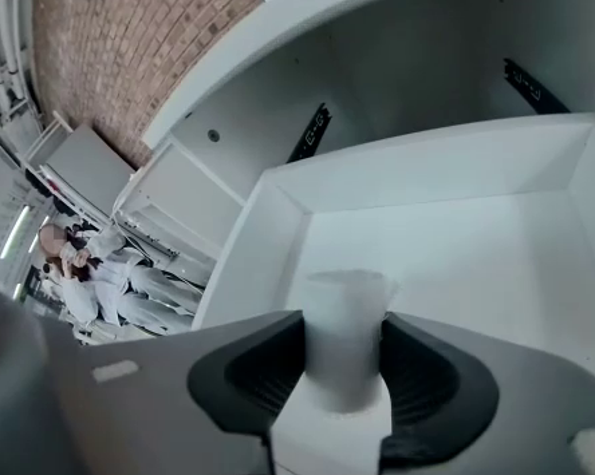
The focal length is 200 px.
- Does the photo show a white cylindrical bottle?
- Yes
- Is the surface at (x=256, y=287) set back farther from the camera than the white open desk drawer seen at (x=476, y=256)?
- Yes
- how far is the surface at (x=267, y=115) from the surface at (x=504, y=218) in real life
[centimeters]
- The surface at (x=504, y=218) and the surface at (x=267, y=115) are 31.1 cm apart.
- Need depth of the surface at (x=500, y=276) from the camera. [centimeters]
- From the lens, the surface at (x=500, y=276) is about 10.8 cm away.
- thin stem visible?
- No
